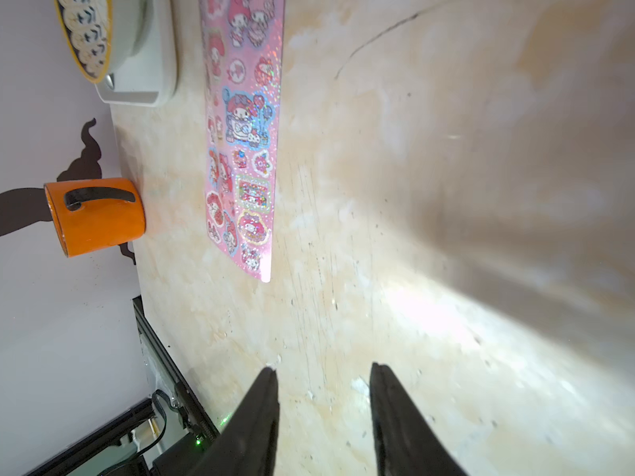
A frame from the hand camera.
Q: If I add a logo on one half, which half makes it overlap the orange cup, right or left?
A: left
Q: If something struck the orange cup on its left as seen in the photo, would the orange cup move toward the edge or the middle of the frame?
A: the middle
